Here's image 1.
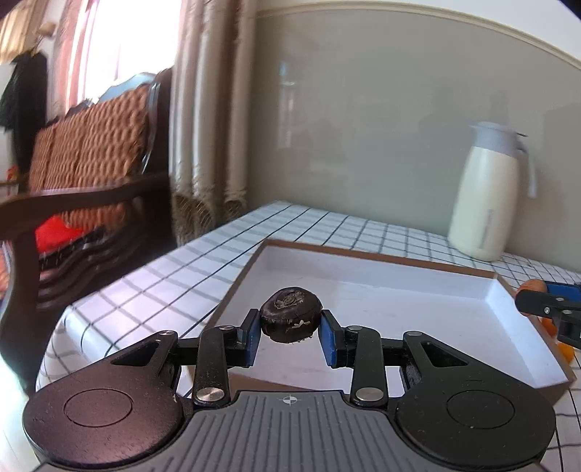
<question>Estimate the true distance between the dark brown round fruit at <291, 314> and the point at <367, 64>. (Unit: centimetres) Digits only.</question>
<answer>63.3</answer>
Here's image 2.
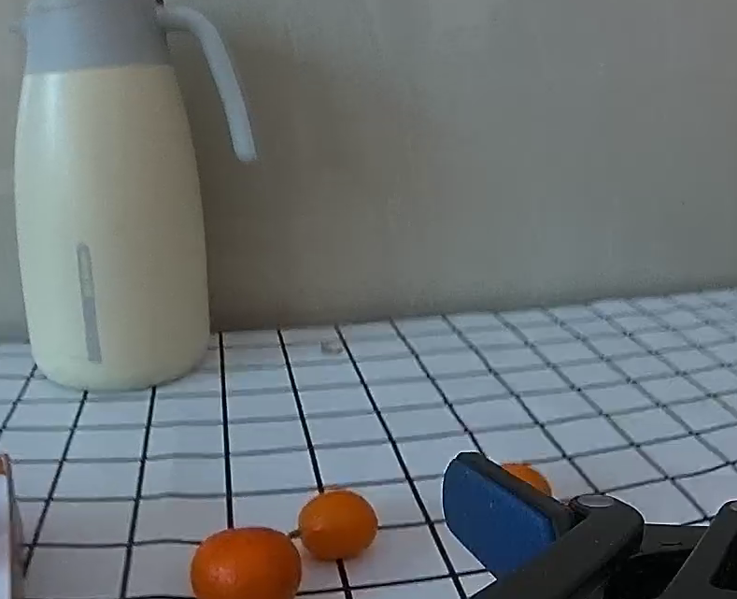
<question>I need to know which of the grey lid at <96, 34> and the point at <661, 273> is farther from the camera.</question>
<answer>point at <661, 273></answer>
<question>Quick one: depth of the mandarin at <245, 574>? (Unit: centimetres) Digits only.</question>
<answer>24.5</answer>
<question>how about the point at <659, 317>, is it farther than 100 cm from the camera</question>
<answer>Nope</answer>
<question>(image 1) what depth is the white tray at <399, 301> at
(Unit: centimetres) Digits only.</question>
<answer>31.2</answer>
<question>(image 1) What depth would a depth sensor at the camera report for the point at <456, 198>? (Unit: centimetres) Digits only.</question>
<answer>48.6</answer>
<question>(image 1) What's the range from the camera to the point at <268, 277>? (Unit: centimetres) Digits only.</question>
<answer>33.7</answer>
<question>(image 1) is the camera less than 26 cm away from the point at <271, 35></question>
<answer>Nope</answer>
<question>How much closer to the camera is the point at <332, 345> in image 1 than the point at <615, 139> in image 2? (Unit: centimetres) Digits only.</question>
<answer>51.5</answer>
